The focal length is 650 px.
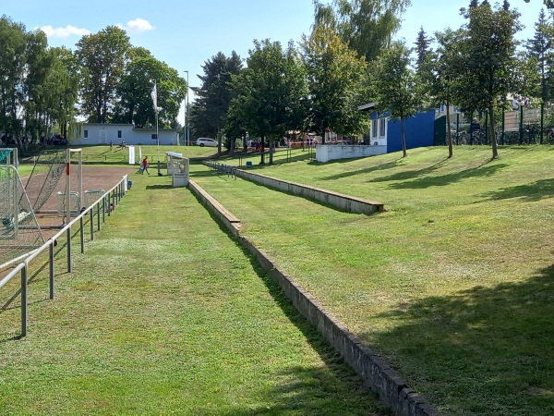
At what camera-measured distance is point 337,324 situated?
244 inches

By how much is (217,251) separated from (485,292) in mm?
6292

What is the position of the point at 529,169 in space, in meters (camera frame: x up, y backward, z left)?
(1.34, -22.84, -8.84)

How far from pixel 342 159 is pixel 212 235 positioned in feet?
103

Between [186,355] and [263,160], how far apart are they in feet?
158

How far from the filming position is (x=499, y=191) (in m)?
17.4

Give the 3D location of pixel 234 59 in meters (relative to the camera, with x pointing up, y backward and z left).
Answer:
(17.14, -75.50, 4.86)

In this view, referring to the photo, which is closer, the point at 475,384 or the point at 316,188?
the point at 475,384

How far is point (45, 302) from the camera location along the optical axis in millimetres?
8531

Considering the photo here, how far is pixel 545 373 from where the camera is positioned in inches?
186

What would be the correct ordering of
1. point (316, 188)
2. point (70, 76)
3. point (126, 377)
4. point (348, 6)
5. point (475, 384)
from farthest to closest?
point (70, 76) > point (348, 6) > point (316, 188) > point (126, 377) > point (475, 384)

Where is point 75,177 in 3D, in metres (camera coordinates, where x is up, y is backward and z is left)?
(1.69, -36.66, 11.33)

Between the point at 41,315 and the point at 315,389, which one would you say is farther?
the point at 41,315

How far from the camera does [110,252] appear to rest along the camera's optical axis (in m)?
12.5

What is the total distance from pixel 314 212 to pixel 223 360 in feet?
38.0

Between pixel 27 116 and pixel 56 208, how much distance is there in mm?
55753

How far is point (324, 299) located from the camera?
7305 millimetres

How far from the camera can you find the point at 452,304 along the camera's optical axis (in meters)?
6.74

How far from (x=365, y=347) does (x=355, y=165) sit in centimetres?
3308

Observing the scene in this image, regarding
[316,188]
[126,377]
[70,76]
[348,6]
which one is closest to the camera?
[126,377]

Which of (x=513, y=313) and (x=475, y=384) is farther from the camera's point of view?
(x=513, y=313)

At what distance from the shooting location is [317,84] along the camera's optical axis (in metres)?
49.9

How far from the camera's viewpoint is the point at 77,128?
262ft
